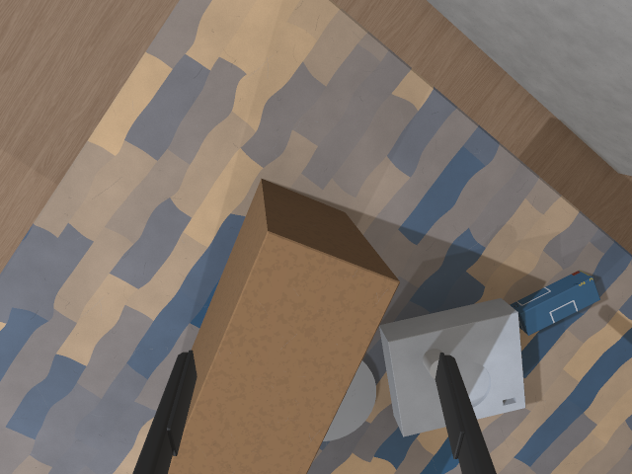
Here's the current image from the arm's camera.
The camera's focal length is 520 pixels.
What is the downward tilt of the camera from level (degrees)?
Roughly 73°

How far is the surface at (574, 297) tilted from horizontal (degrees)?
Roughly 0°

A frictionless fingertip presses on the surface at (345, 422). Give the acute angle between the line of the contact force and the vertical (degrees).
Roughly 0°

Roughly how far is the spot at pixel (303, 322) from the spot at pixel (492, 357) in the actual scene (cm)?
Roughly 25 cm

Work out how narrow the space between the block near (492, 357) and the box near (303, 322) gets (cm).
Roughly 7 cm

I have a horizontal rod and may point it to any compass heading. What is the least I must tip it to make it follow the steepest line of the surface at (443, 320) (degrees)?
Roughly 90°

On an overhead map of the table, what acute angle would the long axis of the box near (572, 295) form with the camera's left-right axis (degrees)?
Roughly 26°

